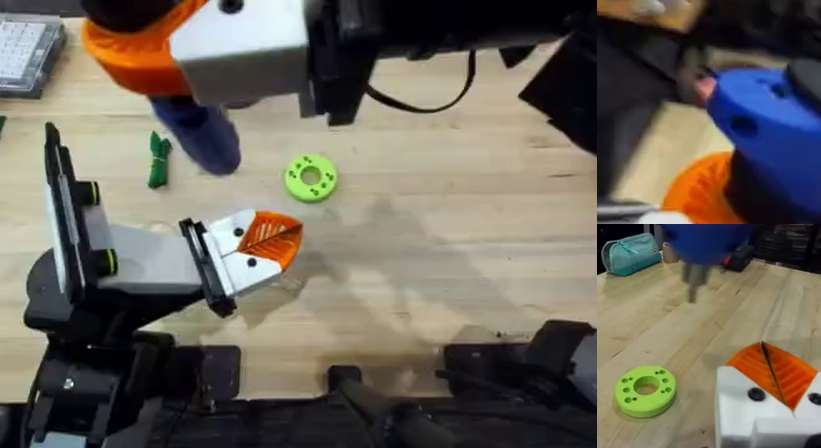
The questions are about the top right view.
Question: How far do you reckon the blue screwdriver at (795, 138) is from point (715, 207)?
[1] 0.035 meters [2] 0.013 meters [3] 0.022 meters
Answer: 1

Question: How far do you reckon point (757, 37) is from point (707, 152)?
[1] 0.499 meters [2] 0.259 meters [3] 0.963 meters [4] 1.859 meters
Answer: 4

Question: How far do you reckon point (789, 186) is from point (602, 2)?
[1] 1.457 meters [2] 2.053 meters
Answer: 1

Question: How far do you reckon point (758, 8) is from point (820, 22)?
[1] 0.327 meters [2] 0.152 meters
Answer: 1

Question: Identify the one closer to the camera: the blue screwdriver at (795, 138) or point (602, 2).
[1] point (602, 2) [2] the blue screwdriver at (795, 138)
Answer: 2

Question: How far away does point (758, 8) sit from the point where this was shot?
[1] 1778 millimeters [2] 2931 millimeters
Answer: 2

